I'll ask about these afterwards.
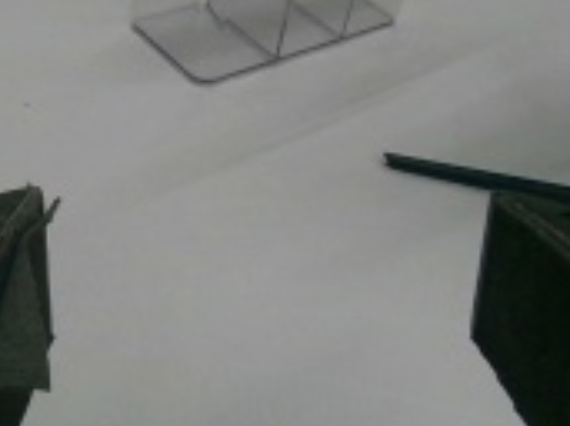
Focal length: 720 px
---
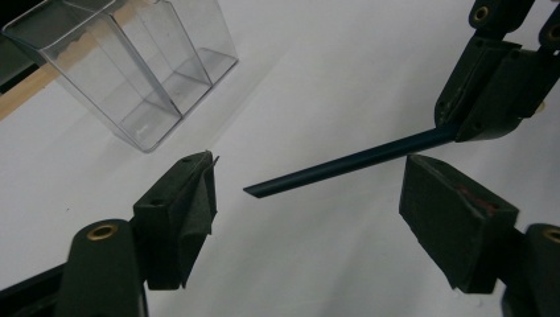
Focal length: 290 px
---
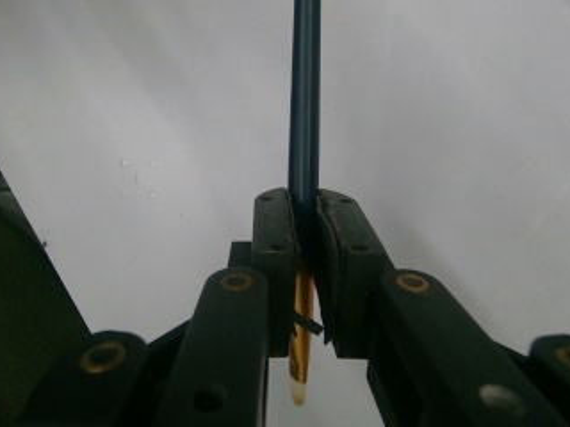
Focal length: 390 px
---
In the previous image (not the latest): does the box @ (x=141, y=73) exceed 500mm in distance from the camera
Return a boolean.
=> False
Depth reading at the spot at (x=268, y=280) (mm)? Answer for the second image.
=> Around 163mm.
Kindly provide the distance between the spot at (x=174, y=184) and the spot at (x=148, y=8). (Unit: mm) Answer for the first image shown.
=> Around 95mm.
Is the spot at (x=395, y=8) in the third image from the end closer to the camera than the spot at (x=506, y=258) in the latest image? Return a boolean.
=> False
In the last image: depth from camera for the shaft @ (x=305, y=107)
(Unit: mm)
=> Around 85mm.
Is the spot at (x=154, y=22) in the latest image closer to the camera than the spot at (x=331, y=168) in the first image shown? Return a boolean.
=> True
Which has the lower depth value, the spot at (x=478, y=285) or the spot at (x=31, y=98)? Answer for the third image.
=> The spot at (x=478, y=285).
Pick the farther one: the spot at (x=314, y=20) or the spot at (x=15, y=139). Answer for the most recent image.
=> The spot at (x=15, y=139).
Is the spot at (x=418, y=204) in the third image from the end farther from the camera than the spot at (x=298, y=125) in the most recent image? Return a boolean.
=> True
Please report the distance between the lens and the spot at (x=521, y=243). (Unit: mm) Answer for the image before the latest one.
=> Around 62mm.
